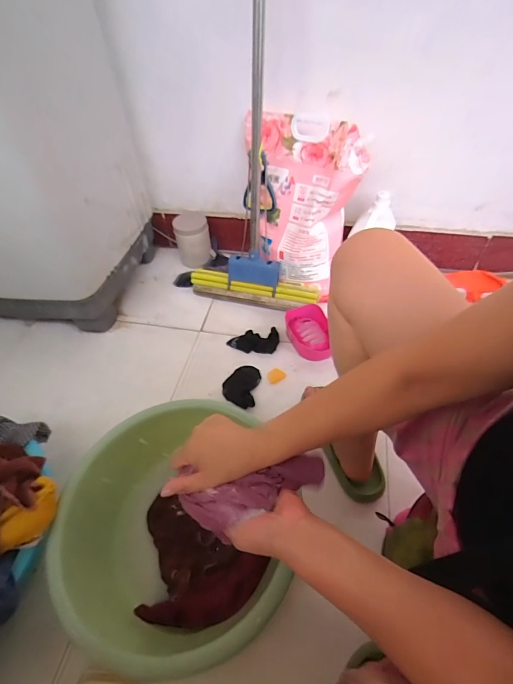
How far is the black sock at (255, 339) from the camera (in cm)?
92.1
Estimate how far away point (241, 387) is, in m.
0.83
